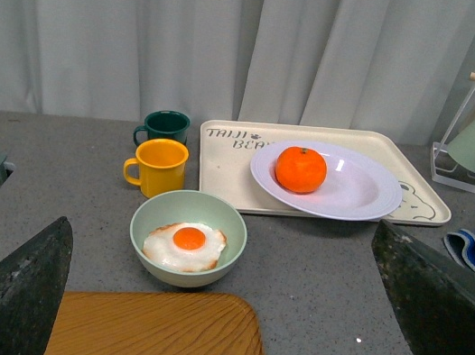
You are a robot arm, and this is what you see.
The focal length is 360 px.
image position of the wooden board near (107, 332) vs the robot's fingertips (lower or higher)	lower
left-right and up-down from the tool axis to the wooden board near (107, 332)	86mm to the left, 246mm down
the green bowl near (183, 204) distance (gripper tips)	368mm
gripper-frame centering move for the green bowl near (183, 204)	13mm to the left, 212mm down
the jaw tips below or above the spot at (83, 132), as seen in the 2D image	below
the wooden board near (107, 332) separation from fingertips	295mm
